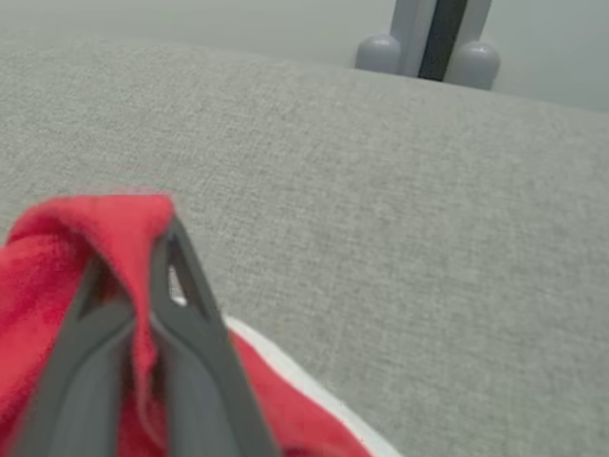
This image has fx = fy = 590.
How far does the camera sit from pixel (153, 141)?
about 9.2 inches
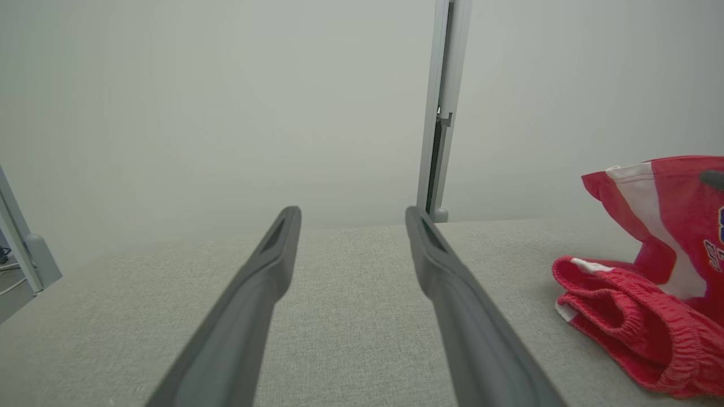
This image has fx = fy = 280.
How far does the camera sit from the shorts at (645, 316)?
about 7.5 inches
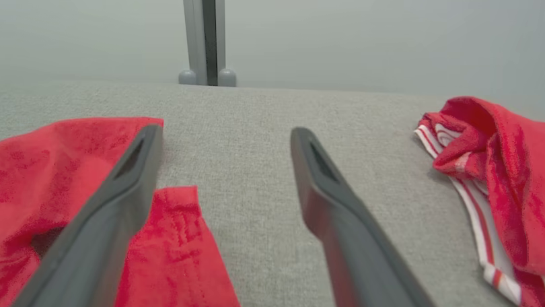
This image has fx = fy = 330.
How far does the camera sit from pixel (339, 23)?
about 26.2 inches
